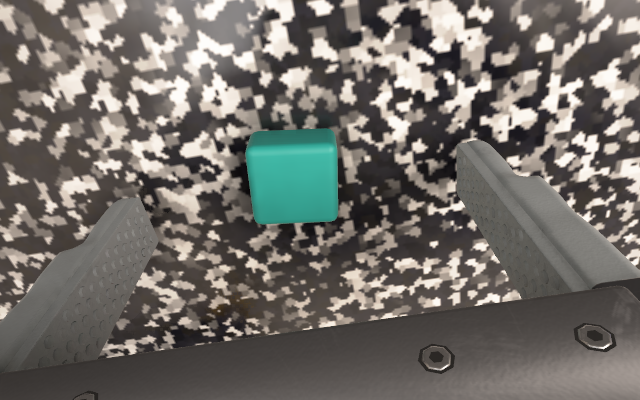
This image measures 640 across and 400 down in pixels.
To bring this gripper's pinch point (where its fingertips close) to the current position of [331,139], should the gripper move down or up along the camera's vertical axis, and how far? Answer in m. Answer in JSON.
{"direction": "up", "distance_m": 0.018}

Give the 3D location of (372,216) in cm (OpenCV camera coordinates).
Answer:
(2.1, 0.7, 17.0)

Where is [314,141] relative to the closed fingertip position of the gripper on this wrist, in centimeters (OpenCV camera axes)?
(0.6, -1.7, -1.4)

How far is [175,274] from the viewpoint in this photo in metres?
0.182

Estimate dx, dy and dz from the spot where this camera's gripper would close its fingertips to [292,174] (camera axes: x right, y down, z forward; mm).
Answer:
(-2, -7, -13)

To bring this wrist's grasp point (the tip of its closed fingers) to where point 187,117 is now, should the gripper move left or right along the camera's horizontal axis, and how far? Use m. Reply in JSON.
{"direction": "left", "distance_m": 0.039}

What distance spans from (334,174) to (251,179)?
0.027 meters

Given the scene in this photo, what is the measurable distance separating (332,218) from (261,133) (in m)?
0.038

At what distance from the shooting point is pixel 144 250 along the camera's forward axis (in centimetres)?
14.7

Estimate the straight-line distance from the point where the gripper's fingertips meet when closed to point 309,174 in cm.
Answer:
1.5

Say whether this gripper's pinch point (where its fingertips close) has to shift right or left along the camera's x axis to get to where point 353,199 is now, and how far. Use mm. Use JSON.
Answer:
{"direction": "right", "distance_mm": 20}

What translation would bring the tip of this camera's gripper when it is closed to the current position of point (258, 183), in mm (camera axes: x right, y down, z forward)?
(-13, -4, -11)

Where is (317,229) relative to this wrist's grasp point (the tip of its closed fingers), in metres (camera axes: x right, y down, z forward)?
(0.006, 0.014, 0.020)

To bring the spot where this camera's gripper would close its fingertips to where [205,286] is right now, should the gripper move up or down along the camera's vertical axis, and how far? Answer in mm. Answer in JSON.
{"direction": "down", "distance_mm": 40}

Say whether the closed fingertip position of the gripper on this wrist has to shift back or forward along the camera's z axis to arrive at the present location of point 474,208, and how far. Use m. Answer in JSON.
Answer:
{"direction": "back", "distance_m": 0.020}

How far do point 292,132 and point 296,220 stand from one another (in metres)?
0.030

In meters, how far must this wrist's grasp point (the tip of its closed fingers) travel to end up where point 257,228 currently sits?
0.029

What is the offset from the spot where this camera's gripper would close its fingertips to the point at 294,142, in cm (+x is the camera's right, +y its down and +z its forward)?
(-0.1, -1.7, -1.4)

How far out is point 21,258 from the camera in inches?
6.94

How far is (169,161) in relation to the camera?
156 mm
